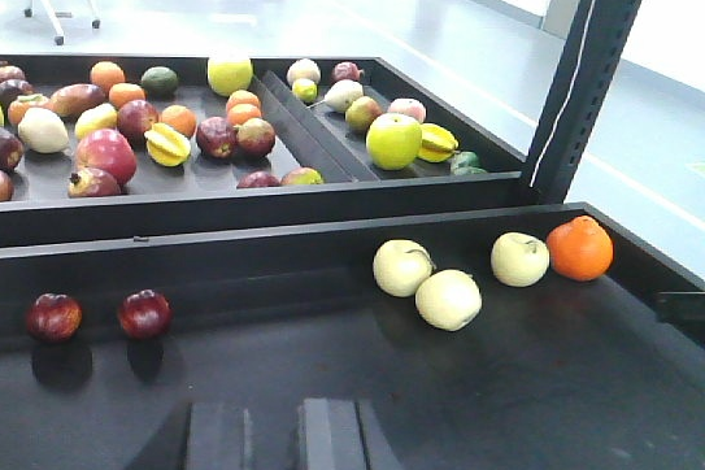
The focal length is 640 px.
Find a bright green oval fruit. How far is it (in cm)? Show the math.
Pixel: (161, 81)
Edge pixels: (140, 81), (178, 81)
Apparent span = 178 - 140 = 38 px
Actual span ≈ 8.5 cm
Depth = focal length * actual span / apparent span = 640 * 8.5 / 38 = 143.2 cm
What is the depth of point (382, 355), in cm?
81.5
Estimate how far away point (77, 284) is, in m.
0.85
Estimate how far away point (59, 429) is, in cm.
66.8
